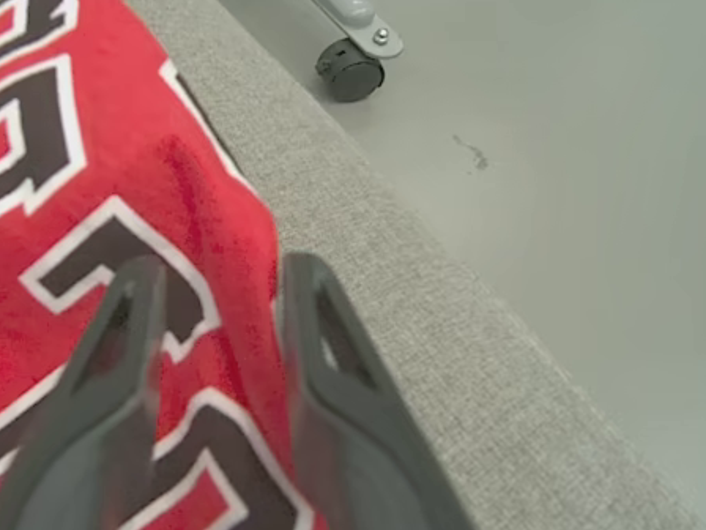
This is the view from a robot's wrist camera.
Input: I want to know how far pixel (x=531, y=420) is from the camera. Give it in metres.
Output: That's 0.210 m.
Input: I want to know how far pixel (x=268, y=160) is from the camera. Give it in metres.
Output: That's 0.240 m.
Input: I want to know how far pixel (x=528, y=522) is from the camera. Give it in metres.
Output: That's 0.192 m.
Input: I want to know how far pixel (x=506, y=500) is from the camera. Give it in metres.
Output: That's 0.193 m.
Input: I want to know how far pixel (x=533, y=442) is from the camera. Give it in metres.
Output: That's 0.207 m.
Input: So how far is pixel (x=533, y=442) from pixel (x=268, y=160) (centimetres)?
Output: Looks like 10.7 cm.
